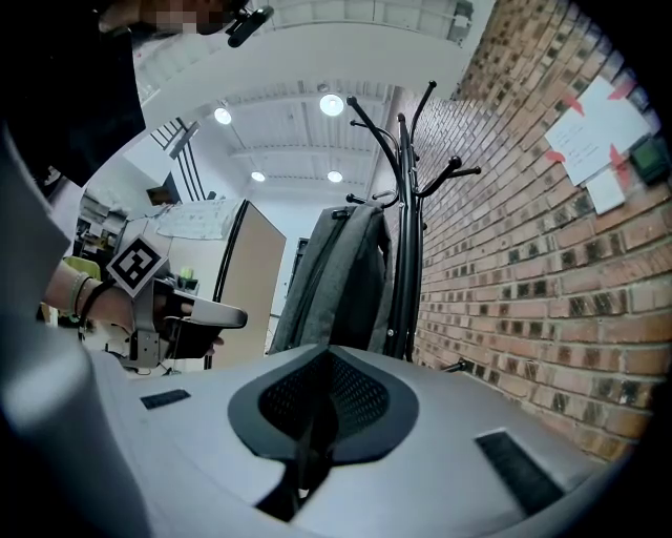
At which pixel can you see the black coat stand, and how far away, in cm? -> <403, 211>, 29.3 cm
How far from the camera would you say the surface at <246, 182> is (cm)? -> 468.0
